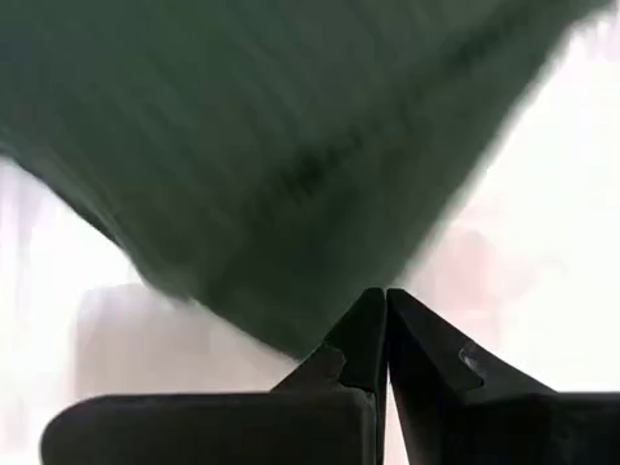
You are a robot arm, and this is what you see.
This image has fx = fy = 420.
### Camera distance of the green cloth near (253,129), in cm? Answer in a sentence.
I'd say 14.4 cm.

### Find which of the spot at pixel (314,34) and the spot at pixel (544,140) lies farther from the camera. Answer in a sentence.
The spot at pixel (544,140) is further away.

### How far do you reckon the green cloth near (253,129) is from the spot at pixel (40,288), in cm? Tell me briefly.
Best guess: 8.2 cm.

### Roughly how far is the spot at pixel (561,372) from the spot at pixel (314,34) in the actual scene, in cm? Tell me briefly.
Just about 16.6 cm.

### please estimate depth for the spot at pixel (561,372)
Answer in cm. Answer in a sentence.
It's roughly 16.5 cm from the lens.

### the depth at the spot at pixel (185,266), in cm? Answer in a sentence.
That's 13.9 cm.

